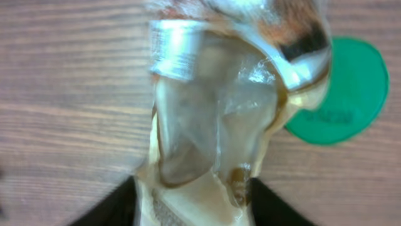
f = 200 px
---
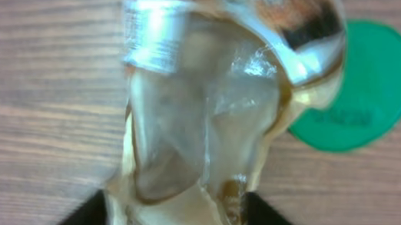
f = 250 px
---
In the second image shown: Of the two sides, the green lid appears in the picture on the right.
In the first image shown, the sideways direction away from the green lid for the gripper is left.
